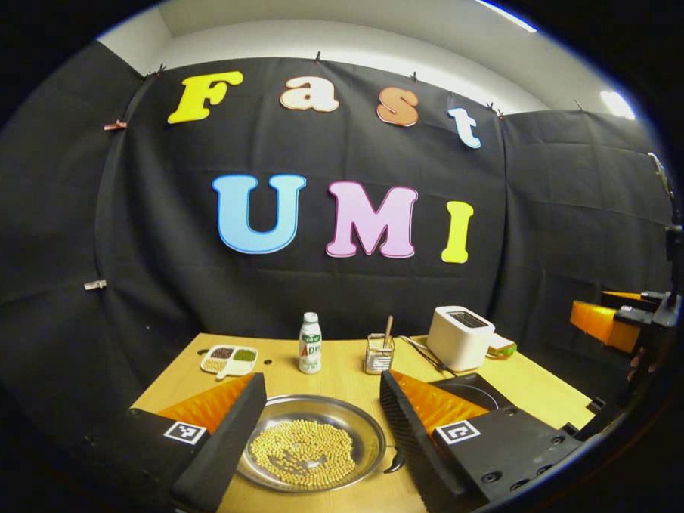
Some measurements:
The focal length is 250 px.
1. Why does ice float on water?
Ice floats because it is less dense than liquid water.
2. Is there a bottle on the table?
Yes, a white and green bottle is standing on the table.
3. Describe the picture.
Two gripper fingers reach over a wooden table with a pan of yellow beans, a bottle and a white toaster, in front of a black curtain with colorful letters.
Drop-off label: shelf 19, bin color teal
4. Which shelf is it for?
Shelf 19
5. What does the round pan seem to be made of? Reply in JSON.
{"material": "metal"}
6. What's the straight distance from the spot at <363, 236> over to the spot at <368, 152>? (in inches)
15.1 inches.
